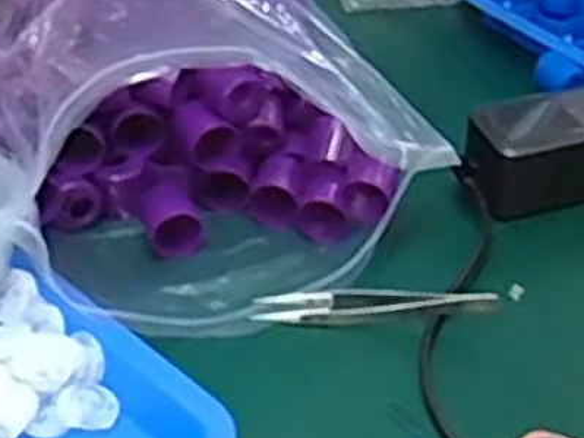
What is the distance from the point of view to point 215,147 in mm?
634

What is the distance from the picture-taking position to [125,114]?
2.052 ft

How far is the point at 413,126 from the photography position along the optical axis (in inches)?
23.36

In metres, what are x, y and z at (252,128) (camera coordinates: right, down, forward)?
(-0.021, -0.052, 0.639)

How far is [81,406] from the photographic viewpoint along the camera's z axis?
51.7 cm

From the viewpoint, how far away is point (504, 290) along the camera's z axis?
588 millimetres

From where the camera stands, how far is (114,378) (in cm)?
52.7

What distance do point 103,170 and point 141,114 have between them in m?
0.038

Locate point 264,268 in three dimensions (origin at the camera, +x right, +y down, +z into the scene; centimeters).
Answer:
(-1.4, 2.7, 60.5)

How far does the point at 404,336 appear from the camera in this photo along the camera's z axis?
0.565 m

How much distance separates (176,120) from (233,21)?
0.324ft

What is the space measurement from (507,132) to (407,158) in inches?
3.01

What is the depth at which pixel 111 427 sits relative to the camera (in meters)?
0.514

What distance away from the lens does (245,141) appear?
0.642m

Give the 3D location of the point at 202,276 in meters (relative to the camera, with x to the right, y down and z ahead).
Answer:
(-0.046, 0.031, 0.601)
